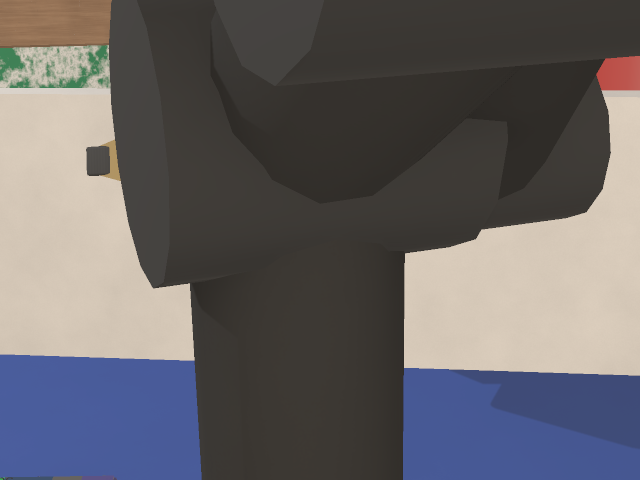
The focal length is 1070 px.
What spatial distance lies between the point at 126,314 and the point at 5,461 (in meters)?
0.232

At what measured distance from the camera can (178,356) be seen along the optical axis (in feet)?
2.365

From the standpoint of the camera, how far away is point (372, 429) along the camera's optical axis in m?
0.282

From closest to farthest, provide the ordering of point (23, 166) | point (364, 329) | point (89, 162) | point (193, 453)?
point (364, 329) < point (193, 453) < point (89, 162) < point (23, 166)

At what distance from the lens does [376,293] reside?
270 mm

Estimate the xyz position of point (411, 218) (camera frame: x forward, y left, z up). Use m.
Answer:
(0.260, -0.022, 0.005)

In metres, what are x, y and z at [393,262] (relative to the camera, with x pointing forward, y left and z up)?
(0.274, -0.019, -0.006)

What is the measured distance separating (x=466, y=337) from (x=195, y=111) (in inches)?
19.14

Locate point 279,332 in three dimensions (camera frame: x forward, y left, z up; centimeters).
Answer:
(26.5, 1.0, -2.3)

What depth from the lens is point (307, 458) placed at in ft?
0.907

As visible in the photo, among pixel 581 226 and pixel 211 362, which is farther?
pixel 581 226

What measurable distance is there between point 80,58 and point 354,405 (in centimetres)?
366.7

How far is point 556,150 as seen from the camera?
0.430m

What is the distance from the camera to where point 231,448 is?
0.928ft

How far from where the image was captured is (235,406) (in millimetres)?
277

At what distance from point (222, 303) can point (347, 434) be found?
47 millimetres

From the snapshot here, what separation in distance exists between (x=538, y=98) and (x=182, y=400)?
350 millimetres

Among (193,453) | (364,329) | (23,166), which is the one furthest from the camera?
(23,166)

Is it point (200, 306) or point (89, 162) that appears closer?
point (200, 306)

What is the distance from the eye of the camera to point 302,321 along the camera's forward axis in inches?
10.39

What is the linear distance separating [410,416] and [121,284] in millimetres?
261

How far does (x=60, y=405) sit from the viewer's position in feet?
1.773

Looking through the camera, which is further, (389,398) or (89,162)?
(89,162)
